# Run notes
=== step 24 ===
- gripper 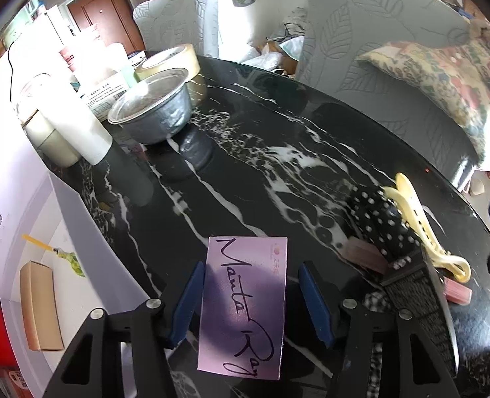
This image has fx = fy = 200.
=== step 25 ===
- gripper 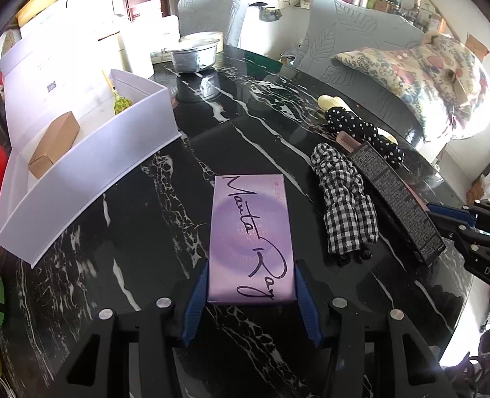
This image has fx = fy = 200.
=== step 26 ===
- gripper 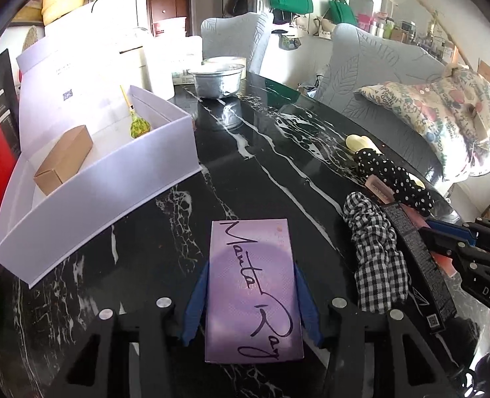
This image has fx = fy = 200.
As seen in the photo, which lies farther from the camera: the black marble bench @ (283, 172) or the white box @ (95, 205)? the black marble bench
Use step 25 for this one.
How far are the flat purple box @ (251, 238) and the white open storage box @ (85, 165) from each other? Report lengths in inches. 5.8 inches
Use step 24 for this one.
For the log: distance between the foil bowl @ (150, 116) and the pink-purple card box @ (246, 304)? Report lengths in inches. 6.7 inches
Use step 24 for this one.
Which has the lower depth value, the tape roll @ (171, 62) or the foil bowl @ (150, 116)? the foil bowl
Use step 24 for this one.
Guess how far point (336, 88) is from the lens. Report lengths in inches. 12.2 inches
